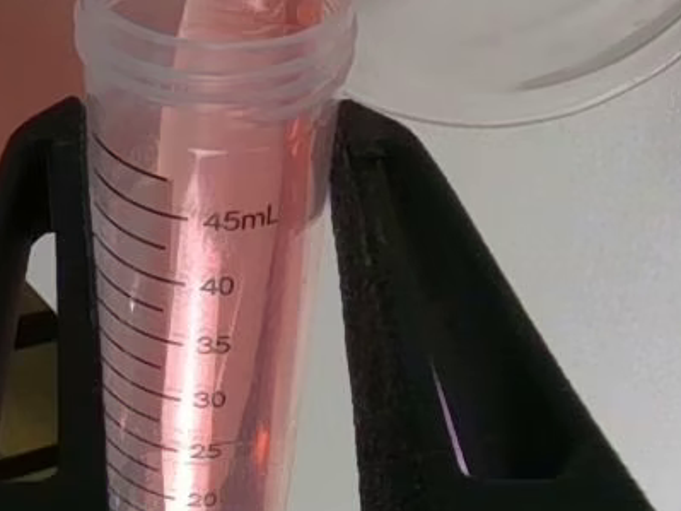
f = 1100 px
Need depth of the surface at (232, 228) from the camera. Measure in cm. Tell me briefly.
Around 12.0cm.

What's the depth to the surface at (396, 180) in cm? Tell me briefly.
Roughly 11.6cm.

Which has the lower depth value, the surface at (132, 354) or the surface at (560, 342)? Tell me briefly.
The surface at (132, 354) is nearer the lens.

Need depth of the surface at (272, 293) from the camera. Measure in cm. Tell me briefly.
12.7cm, roughly.

